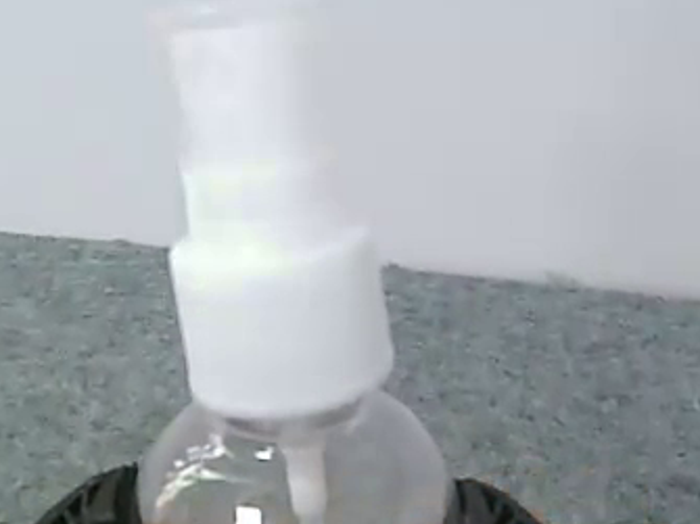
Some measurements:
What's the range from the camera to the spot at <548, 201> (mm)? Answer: The camera is 496 mm from the spot at <548, 201>.
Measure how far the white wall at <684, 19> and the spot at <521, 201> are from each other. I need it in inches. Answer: The distance is about 4.7 in.
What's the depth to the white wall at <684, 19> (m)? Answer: Around 0.422 m.
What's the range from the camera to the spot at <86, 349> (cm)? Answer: The camera is 48.3 cm from the spot at <86, 349>.
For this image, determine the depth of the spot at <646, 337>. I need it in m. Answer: The spot at <646, 337> sits about 0.473 m away.
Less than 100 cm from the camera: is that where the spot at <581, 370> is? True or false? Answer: True
